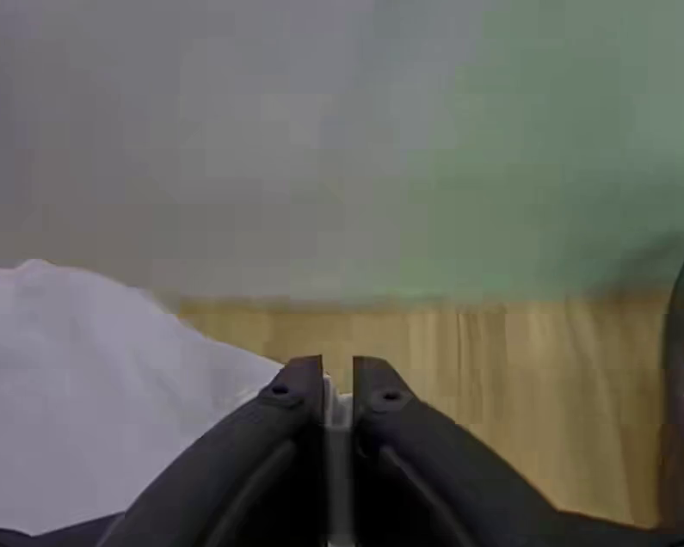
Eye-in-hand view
the desk at (501, 356) or the point at (558, 73) farther away ... desk at (501, 356)
the point at (648, 104) distance to camera (cm) ... 34.4
the point at (648, 104) to the desk at (501, 356) straight line (cm) ... 26.0
range to the point at (580, 208) (cm) ... 41.0
depth to the point at (678, 70) (cm) ... 32.2
the point at (130, 75) depth estimate (cm) ... 38.5
